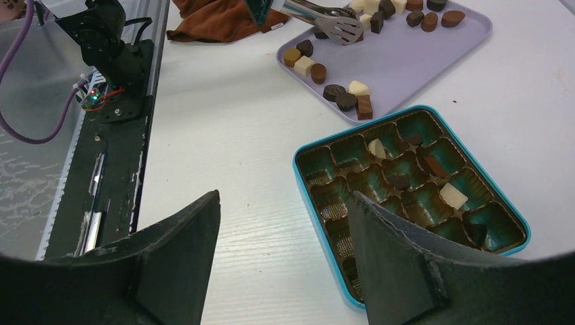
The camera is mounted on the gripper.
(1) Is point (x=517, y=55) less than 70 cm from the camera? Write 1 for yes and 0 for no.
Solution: 1
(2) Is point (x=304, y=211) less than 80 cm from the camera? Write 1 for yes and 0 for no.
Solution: 1
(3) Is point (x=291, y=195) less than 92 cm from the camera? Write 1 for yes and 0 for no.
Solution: 1
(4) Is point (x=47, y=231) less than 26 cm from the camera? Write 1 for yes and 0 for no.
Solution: 0
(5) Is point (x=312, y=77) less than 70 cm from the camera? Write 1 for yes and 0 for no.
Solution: 1
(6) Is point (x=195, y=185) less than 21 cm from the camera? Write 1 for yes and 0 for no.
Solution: 0
